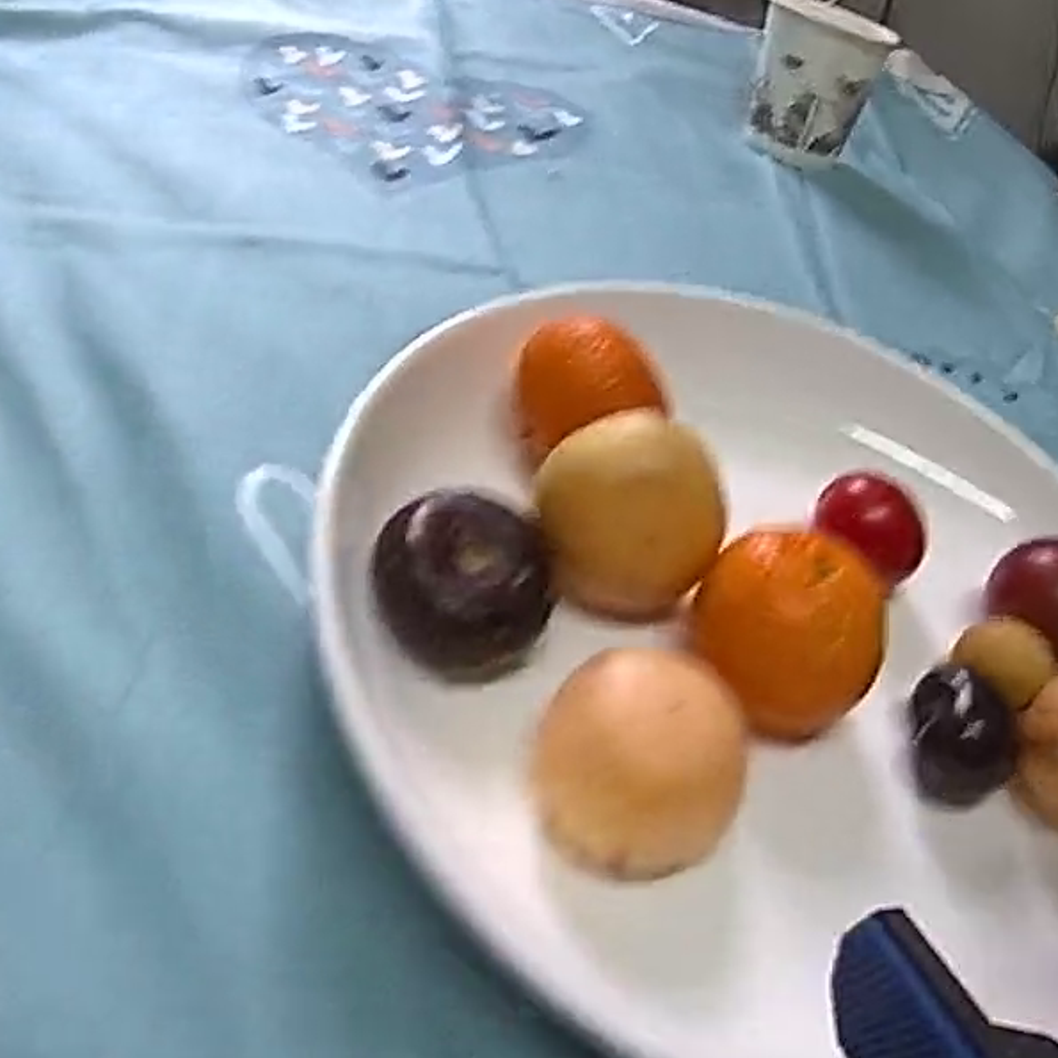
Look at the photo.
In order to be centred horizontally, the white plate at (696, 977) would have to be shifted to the left.
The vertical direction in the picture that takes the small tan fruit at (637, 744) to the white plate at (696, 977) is down.
